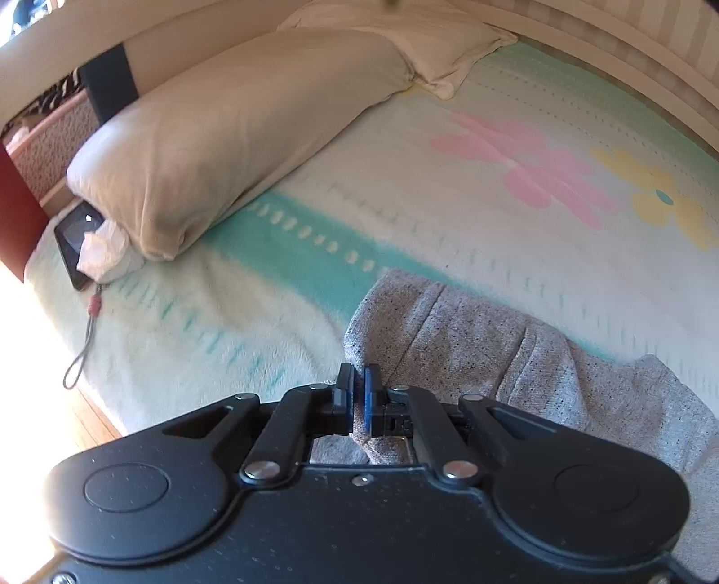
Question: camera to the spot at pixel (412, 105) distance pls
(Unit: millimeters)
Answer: 523 millimeters

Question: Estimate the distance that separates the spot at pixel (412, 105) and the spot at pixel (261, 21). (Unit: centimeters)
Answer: 41.4 centimeters

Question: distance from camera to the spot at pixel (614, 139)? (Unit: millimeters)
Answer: 540 millimeters

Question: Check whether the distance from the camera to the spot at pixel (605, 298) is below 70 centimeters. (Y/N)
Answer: Y

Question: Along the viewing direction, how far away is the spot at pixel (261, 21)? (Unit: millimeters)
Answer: 538 millimeters

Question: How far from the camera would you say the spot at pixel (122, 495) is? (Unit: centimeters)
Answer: 4.6 centimeters

